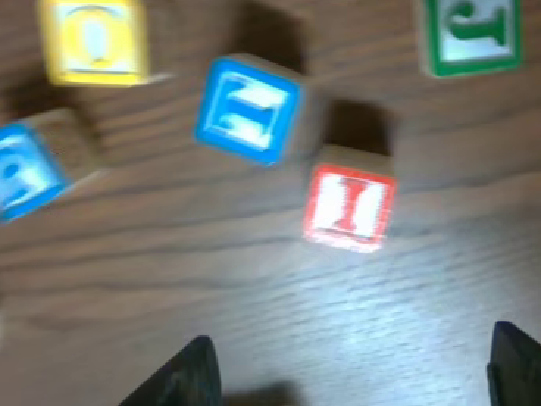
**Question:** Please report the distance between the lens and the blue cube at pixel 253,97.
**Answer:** 16cm.

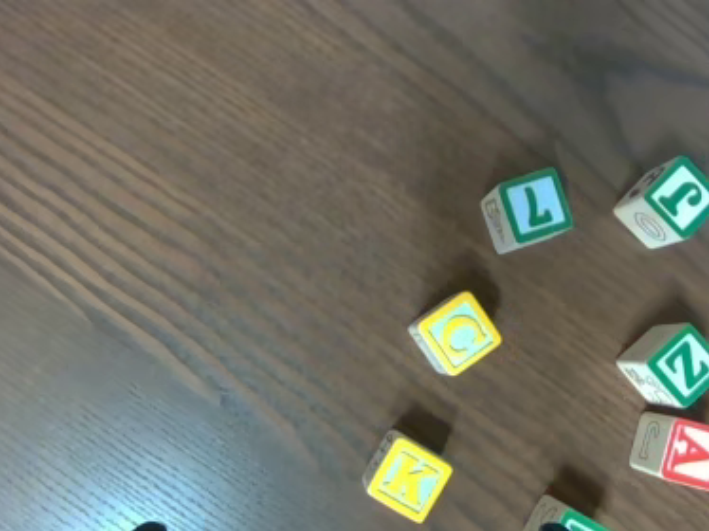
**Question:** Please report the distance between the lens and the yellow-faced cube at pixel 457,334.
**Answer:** 28cm.

